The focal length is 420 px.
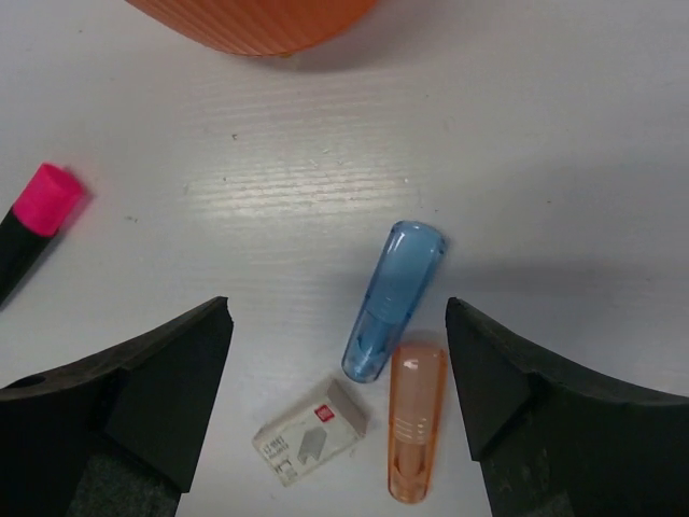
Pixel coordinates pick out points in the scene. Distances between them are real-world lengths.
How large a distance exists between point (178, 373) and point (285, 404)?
137 mm

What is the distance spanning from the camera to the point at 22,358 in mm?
261

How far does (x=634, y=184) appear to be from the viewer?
0.187 m

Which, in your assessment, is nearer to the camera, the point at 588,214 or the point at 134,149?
the point at 588,214

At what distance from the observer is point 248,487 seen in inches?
9.52

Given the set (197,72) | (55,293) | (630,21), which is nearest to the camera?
(630,21)

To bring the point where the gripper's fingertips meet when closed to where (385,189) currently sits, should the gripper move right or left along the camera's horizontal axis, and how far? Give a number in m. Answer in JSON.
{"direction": "right", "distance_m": 0.022}

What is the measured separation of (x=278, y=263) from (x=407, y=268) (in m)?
0.069

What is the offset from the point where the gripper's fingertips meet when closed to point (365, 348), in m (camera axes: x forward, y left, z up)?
(0.060, -0.012, -0.027)

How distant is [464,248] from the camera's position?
20.4 cm

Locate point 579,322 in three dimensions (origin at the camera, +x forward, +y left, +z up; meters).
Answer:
(0.198, -0.107, -0.032)

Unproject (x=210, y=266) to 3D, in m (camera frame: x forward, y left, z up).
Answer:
(0.230, 0.078, -0.006)

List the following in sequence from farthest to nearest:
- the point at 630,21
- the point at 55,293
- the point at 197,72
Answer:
1. the point at 55,293
2. the point at 197,72
3. the point at 630,21

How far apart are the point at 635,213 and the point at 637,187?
12 mm

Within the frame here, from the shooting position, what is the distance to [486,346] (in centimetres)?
10.3

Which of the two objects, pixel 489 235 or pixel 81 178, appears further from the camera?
pixel 81 178

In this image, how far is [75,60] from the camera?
0.231 metres

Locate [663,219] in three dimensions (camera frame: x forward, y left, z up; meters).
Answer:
(0.187, -0.138, 0.016)

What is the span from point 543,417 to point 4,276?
289 mm

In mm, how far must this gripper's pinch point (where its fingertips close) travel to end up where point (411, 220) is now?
76

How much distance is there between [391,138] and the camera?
8.05 inches

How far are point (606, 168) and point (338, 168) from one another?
0.124 m

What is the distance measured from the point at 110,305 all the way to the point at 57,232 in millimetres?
52

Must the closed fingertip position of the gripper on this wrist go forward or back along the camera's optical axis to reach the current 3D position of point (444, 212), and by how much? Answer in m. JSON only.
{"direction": "forward", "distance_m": 0.055}

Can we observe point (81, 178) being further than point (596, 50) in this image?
Yes

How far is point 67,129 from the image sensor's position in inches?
9.32

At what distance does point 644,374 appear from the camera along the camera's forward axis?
196 mm
